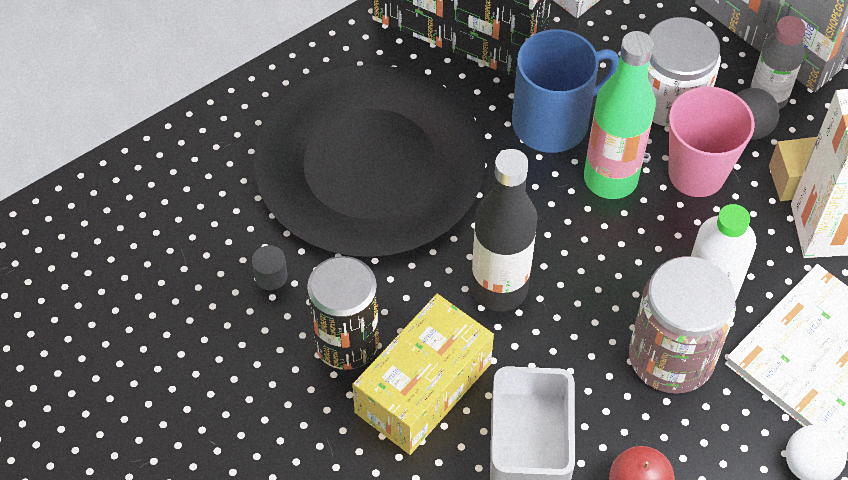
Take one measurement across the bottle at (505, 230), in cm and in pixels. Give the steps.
Actual size ≈ 5.8 cm
Edges: (475, 228), (535, 232)
Size in the image = √((535 − 475)² + (232 − 228)²) = 60 px
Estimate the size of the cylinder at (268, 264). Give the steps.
Actual size ≈ 4.6 cm
Edges: (266, 246), (273, 289)
Size in the image = √((273 − 266)² + (289 − 246)²) = 44 px
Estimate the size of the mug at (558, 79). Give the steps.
Actual size ≈ 13.3 cm
Edges: (528, 145), (579, 35)
Size in the image = √((579 − 528)² + (145 − 35)²) = 121 px
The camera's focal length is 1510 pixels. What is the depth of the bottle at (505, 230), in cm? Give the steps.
Distance = focal length × actual size ÷ size in the image = 1510 × 5.8 ÷ 60 = 146.0 cm
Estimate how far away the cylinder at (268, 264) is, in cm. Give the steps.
Distance = focal length × actual size ÷ size in the image = 1510 × 4.6 ÷ 44 = 157.9 cm
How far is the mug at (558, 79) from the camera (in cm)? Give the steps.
Distance = focal length × actual size ÷ size in the image = 1510 × 13.3 ÷ 121 = 166.0 cm
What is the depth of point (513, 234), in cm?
144.7
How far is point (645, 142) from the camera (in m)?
1.575
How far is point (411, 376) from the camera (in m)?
1.456
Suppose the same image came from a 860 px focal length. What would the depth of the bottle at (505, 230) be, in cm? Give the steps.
Distance = focal length × actual size ÷ size in the image = 860 × 5.8 ÷ 60 = 83.1 cm
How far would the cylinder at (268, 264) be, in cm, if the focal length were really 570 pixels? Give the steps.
Distance = focal length × actual size ÷ size in the image = 570 × 4.6 ÷ 44 = 59.6 cm
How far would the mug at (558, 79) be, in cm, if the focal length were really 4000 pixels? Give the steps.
Distance = focal length × actual size ÷ size in the image = 4000 × 13.3 ÷ 121 = 439.7 cm
